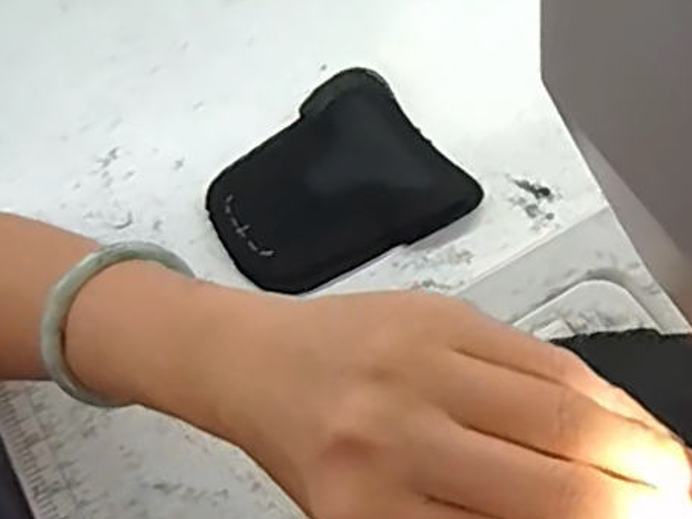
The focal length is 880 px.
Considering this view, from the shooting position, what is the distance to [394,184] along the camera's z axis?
0.464m

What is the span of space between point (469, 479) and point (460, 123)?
0.340m

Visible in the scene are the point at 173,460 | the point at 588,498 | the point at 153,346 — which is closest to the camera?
the point at 588,498

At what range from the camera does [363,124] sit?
48.1 centimetres

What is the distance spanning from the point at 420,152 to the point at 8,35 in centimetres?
25.0

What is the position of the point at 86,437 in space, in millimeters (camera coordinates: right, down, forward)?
(-120, 82, 405)

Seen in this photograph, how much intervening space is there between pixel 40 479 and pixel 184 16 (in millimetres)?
274

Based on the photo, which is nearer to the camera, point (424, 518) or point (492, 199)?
point (424, 518)

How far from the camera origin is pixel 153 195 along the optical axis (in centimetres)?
46.8

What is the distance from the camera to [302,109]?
0.489m

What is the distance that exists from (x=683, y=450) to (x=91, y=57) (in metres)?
0.400

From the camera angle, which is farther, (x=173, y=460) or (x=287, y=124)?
(x=287, y=124)

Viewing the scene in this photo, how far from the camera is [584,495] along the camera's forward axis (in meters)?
0.191

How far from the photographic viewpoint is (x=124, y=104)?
492mm

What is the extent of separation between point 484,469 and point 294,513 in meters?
0.221

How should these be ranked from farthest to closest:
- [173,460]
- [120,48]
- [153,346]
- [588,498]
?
[120,48] > [173,460] > [153,346] > [588,498]

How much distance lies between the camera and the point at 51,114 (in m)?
0.483

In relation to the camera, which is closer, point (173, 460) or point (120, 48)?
point (173, 460)

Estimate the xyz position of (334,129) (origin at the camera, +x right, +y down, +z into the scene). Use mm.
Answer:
(-6, -72, 482)

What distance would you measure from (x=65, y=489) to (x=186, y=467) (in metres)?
0.055

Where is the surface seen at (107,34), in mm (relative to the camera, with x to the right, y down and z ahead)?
(-140, -132, 509)

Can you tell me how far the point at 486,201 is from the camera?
477mm

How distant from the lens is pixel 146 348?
277mm
